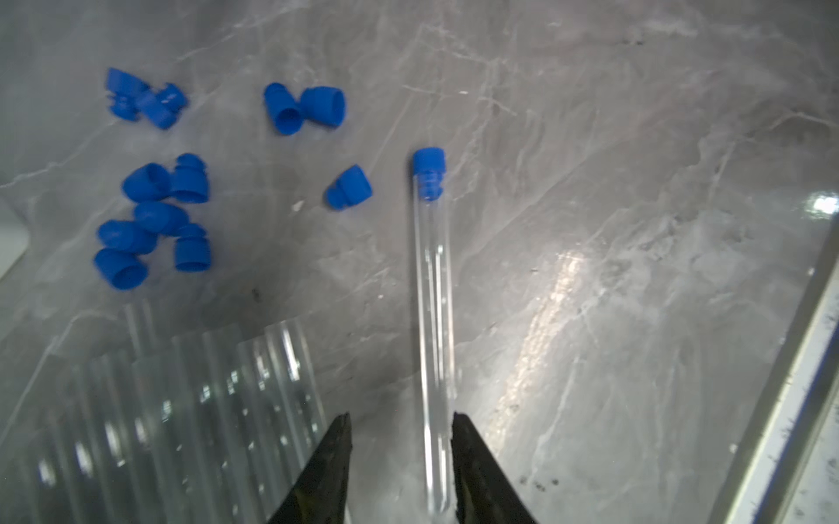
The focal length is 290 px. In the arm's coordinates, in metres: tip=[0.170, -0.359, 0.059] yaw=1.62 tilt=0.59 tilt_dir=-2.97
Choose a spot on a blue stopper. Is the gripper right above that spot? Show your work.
Blue stopper: at (428, 165)
Where the gripper would land: (415, 387)
Gap right in the image: about 0.008 m
Gap up in the image: about 0.098 m
Image right, in the arm's axes = (cos(yaw), sin(yaw)) = (cos(1.62), sin(1.62)) = (-0.049, 0.999)
Image up, in the arm's axes = (-sin(yaw), cos(yaw)) = (-0.999, -0.049)
Move = gap right * image right + gap up * image up = 0.008 * (-0.049, 0.999) + 0.098 * (-0.999, -0.049) = (-0.098, 0.003) m
Goal = tip + move = (0.170, -0.359) + (-0.098, 0.003) = (0.072, -0.356) m
Distance to move = sqrt((-0.098)^2 + 0.003^2) = 0.098 m
Lined up (within 0.02 m)? 0.098 >= 0.02, so no
